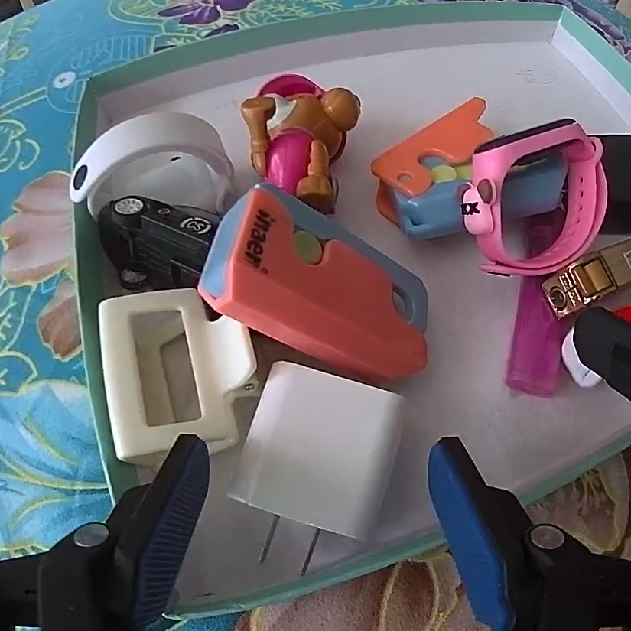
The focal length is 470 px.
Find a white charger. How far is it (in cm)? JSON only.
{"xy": [317, 447], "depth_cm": 12.2}
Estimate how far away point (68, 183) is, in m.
0.20
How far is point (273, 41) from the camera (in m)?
0.21
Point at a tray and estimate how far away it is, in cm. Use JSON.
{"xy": [472, 68], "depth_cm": 22.6}
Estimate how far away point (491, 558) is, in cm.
7.1
